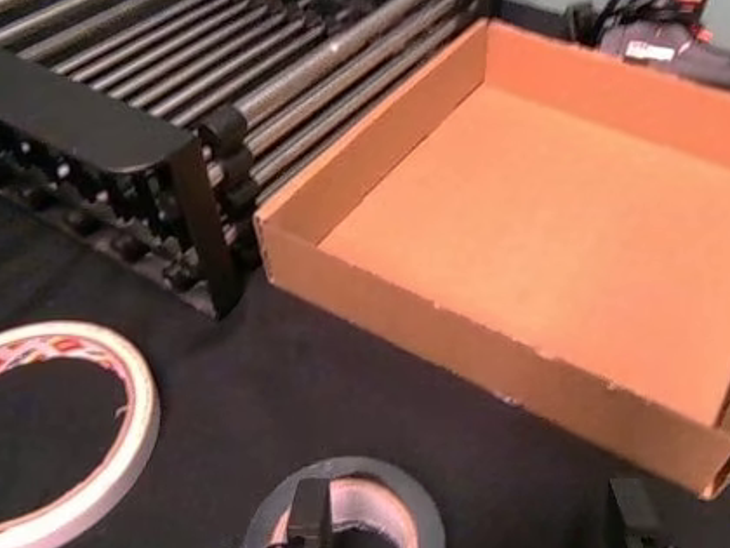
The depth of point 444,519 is 22.8 centimetres.
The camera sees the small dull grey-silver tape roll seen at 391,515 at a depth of 22.1 centimetres.
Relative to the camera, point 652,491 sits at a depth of 22.9 centimetres.
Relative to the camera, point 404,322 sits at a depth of 26.7 centimetres.
